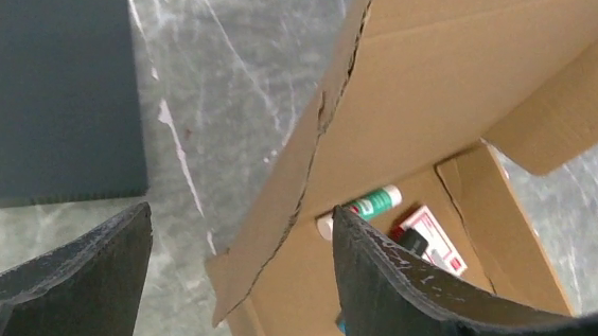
Which half of the picture (right or left) would you mask so that the part of the box located at (496,52) disappears?
right
If the green-and-white glue stick located at (384,205) were reflected across the gripper in the camera view, which side of the gripper would it end up on, right or left?
left
In photo terms, if a rope tied to the box located at (496,52) is pulled leftwards, does the box located at (496,52) move toward the centre or away from the centre?
toward the centre
